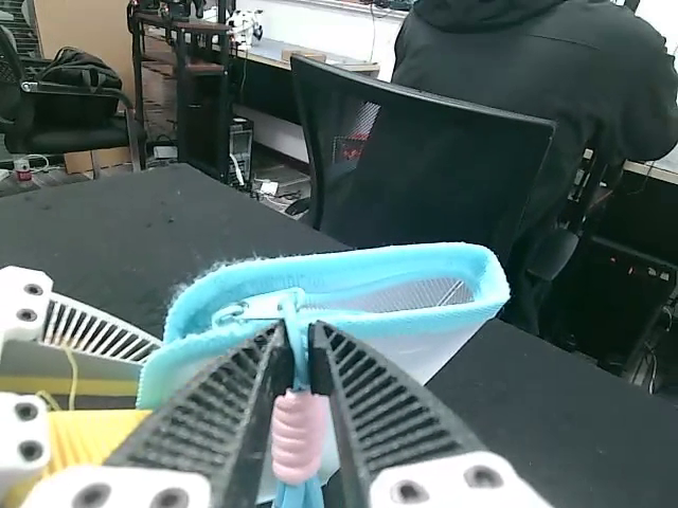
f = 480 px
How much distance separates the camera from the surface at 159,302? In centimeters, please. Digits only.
43.3
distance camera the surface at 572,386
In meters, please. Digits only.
0.404
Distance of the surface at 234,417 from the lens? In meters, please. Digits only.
0.095
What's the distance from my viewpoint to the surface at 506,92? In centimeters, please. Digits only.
71.5
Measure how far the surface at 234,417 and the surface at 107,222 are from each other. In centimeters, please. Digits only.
50.2
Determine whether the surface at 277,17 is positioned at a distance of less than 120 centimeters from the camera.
no
